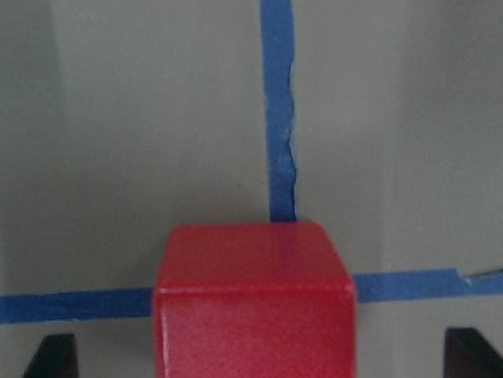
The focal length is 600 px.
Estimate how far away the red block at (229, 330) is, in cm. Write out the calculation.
Physical size ≈ 4.8 cm
Endpoints: (155, 330), (354, 330)
Size in pixels = 354 - 155 = 199 px
Distance from the camera = focal length * physical size / size in pixels = 600 * 4.8 / 199 = 14.5 cm
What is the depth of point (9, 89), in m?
0.185
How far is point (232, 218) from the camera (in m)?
0.191
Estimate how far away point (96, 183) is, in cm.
18.9
